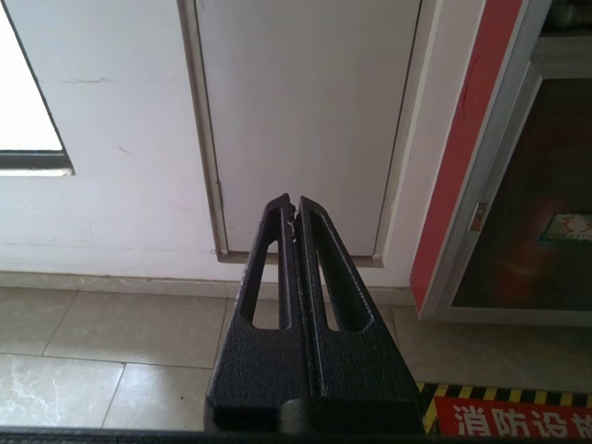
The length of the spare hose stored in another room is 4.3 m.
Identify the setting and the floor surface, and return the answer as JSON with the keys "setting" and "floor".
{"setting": "indoor corridor or room", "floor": "tiles"}
distance from camera to the red floor marking at pixel (528,419)? Report lengths in cm.
I'd say 120.9 cm.
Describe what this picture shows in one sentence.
A black two-fingered gripper points toward a pale door panel in a white wall, with a red-framed cabinet on the right and a red sign with white Chinese characters on the tiled floor.
Give me the range from the camera to the surface at (264,99). Report lengths in cm.
I'd estimate 106.1 cm.
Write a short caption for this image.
Gripper facing a hallway wall panel
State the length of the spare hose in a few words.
4.3 m
